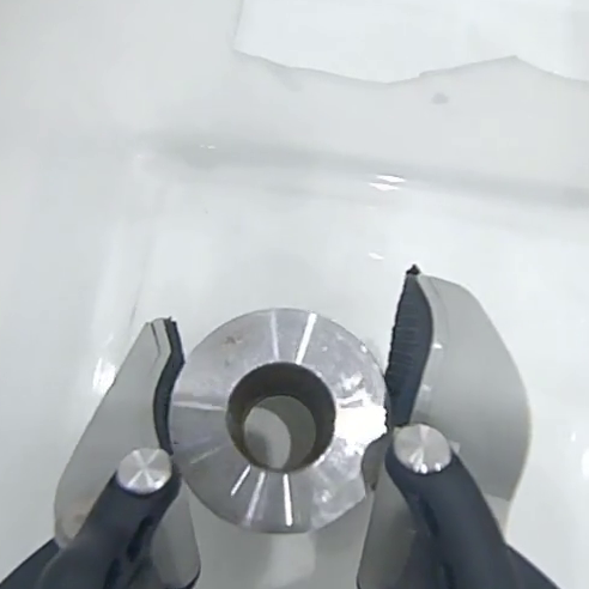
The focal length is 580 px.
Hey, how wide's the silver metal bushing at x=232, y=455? 0.036 m
